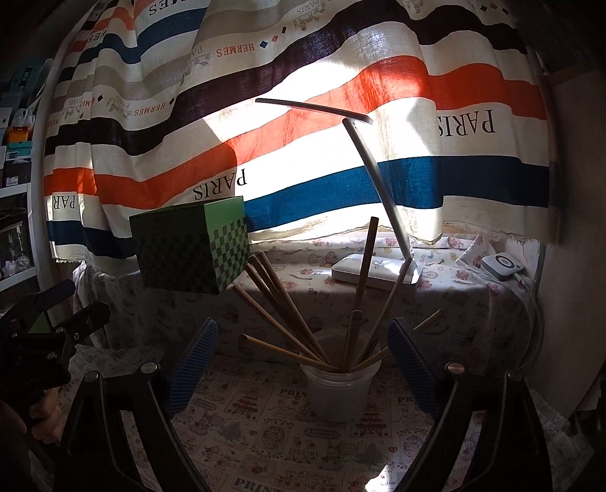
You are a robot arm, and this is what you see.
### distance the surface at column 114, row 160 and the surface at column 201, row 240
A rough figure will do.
~30 centimeters

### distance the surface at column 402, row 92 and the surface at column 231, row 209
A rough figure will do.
~31 centimeters

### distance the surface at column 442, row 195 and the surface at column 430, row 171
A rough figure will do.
~4 centimeters

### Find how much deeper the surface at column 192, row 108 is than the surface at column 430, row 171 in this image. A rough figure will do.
7 centimeters more distance.

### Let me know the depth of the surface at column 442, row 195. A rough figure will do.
25 centimeters, roughly.

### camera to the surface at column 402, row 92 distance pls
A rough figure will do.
Its depth is about 22 centimeters.

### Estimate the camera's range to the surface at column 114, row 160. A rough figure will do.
That's 33 centimeters.

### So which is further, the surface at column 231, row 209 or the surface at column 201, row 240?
The surface at column 231, row 209 sits farther back.

